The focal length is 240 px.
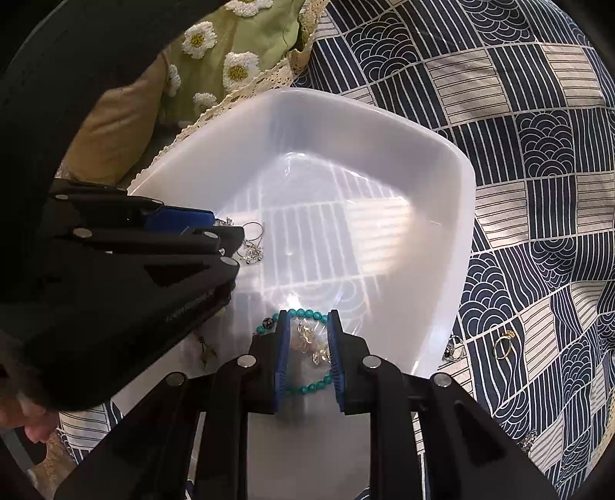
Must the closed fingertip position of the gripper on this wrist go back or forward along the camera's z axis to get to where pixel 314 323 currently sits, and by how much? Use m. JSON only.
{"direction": "forward", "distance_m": 0.030}

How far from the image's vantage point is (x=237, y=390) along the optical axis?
0.206 feet

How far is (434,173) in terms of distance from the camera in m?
0.178

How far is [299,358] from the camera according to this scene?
14.8 cm

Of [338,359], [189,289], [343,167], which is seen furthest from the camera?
[343,167]

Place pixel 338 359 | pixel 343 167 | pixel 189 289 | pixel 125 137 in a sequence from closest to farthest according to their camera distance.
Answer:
pixel 189 289
pixel 338 359
pixel 125 137
pixel 343 167

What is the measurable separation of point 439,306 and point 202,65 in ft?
0.944

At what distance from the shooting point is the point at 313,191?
8.64 inches

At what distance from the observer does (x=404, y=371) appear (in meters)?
0.087

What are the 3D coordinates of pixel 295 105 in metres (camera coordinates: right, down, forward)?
(-0.011, -0.154, 0.208)

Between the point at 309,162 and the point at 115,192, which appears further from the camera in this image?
the point at 309,162

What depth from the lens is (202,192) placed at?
0.182 meters

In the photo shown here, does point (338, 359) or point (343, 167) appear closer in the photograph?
point (338, 359)

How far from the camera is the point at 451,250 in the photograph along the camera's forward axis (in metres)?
0.111

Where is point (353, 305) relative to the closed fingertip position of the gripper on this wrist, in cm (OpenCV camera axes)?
(3.3, 0.0, 3.7)

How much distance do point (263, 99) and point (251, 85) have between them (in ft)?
0.063

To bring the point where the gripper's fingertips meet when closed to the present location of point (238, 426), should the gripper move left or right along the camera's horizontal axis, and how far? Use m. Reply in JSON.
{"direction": "left", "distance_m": 0.020}

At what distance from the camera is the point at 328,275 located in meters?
0.178

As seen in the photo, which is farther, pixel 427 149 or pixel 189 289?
pixel 427 149

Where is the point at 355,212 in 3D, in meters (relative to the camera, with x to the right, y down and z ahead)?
(0.044, -0.038, 0.208)

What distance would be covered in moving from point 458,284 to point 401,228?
107mm

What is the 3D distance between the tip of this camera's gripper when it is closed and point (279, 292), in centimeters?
4.7

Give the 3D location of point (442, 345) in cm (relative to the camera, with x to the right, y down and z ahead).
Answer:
(6.1, 4.0, 8.7)

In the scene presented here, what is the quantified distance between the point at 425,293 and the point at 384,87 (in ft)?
0.727

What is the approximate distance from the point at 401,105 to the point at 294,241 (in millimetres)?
185

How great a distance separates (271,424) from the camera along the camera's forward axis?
4.94 inches

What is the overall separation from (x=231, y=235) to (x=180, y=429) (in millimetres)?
108
